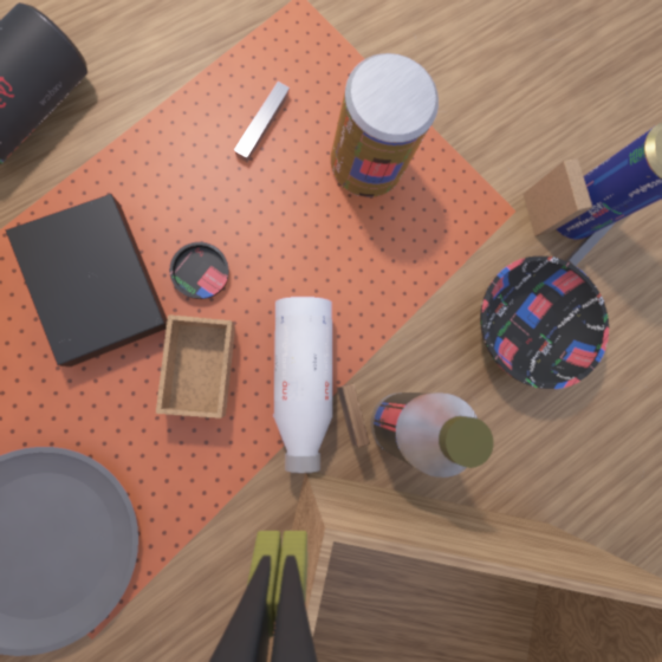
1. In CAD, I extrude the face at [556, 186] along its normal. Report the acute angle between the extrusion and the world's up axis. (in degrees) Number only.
90
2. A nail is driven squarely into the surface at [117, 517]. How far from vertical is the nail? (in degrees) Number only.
22
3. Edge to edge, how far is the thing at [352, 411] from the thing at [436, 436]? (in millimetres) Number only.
11
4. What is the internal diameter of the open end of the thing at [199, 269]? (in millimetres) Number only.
47
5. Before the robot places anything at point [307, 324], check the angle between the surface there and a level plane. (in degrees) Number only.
5
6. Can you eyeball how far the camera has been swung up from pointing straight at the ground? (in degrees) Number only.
10
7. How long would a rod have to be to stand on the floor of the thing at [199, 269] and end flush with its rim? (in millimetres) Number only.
8
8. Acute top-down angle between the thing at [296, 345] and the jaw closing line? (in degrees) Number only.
89
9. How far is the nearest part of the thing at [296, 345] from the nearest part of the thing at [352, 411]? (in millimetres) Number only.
7
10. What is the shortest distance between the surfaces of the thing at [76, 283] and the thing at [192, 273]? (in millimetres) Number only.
17
